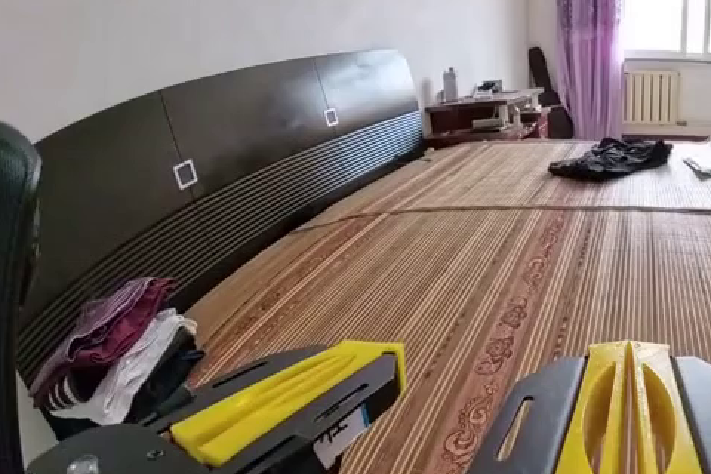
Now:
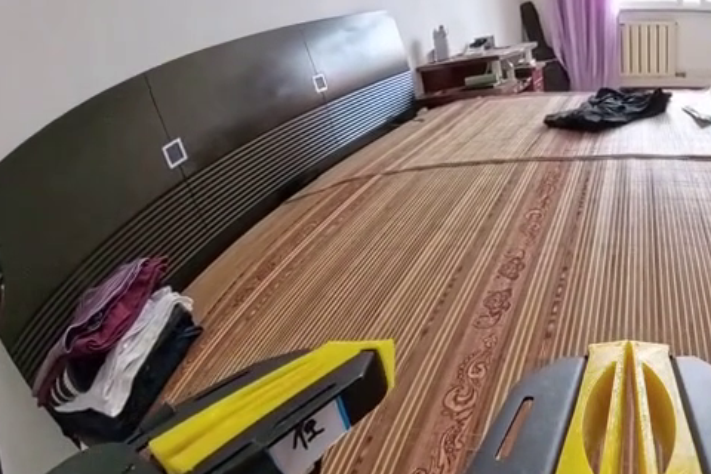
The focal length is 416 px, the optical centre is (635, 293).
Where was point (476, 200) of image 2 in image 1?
[480, 245]
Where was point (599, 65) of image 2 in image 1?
[603, 114]
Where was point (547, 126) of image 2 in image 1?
[551, 174]
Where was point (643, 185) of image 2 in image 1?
[643, 238]
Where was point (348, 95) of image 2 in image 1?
[358, 131]
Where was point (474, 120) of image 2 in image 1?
[480, 164]
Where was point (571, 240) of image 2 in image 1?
[572, 290]
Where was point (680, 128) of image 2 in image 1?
[680, 180]
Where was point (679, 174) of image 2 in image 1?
[678, 227]
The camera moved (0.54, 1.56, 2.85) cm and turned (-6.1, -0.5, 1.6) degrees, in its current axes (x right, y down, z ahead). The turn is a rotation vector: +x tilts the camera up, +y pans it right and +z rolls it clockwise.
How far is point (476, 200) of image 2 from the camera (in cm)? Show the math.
In image 1: (480, 245)
Lens distortion: too large to triangulate
Depth by eye ≈ 112.8 cm
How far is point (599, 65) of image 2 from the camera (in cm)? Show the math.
In image 1: (603, 114)
Lens distortion: too large to triangulate
Depth by eye ≈ 479.3 cm
